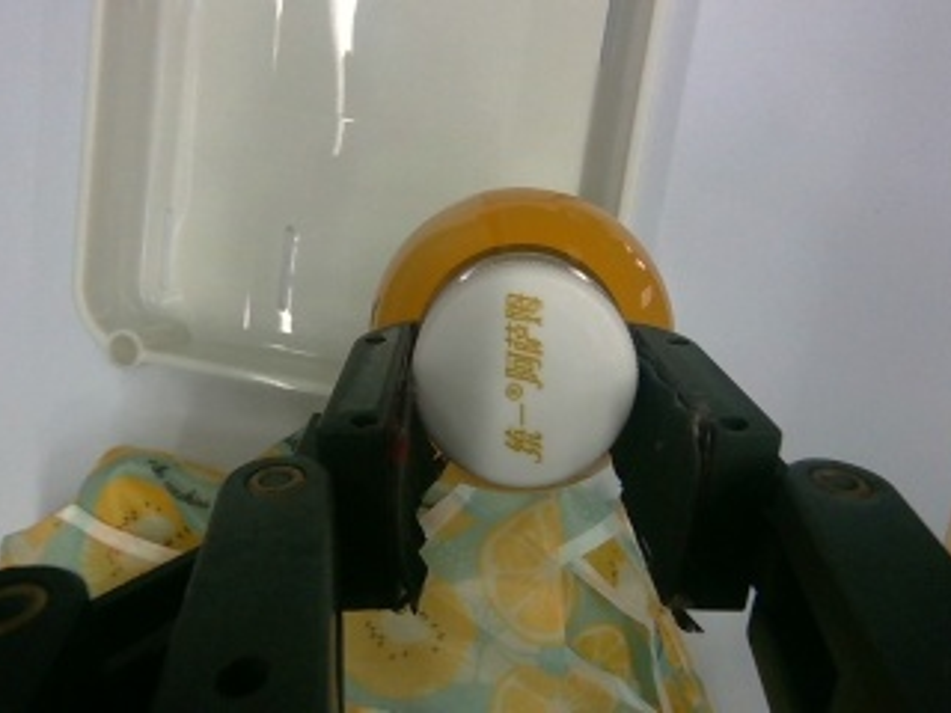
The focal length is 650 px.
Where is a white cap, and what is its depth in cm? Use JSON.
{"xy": [524, 360], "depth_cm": 9.0}
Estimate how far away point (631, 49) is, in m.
0.25
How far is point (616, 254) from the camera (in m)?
0.12
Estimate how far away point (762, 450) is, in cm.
7.3
